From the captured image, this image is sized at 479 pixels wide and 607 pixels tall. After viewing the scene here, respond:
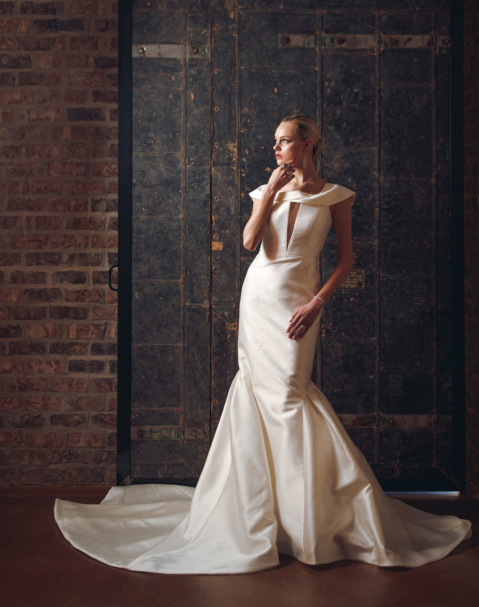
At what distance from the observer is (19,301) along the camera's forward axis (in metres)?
4.10

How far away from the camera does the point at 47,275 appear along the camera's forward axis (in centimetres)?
409

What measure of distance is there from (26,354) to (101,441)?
30.0 inches

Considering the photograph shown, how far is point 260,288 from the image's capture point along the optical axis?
3.15 metres

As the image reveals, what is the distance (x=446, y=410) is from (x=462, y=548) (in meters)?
1.09

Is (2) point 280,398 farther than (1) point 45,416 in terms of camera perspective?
No

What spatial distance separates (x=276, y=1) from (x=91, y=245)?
194 centimetres

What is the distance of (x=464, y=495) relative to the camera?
3955 millimetres

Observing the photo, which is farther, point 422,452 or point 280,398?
point 422,452

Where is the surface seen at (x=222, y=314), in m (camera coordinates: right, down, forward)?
(-0.11, 0.07, 4.01)

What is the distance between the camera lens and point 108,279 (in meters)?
4.09

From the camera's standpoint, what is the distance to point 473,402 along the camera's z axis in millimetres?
4012

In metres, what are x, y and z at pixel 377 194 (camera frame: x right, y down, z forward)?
(0.88, -0.69, 3.95)

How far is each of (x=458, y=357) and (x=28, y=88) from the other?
3.27m

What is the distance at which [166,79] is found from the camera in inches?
155

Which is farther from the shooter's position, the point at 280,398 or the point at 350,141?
the point at 350,141

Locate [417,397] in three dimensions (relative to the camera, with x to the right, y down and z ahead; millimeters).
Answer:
(1148, 604, 4016)

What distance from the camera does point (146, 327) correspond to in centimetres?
403

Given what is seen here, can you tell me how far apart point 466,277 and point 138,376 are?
2252 mm

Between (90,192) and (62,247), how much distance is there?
402mm

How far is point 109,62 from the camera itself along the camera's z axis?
4.02 metres
